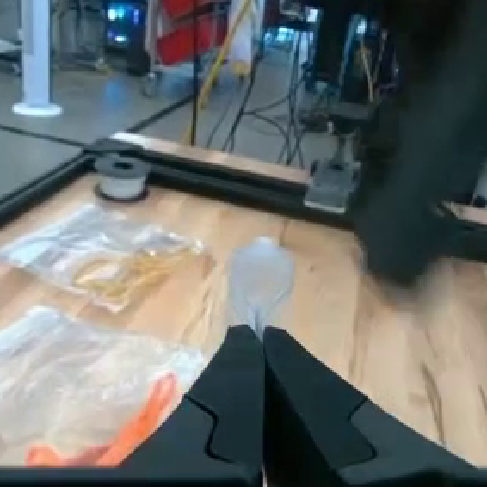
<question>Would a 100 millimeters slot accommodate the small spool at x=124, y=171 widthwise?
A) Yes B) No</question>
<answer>A</answer>
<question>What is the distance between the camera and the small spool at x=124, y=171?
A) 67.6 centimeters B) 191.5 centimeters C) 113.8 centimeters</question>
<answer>A</answer>
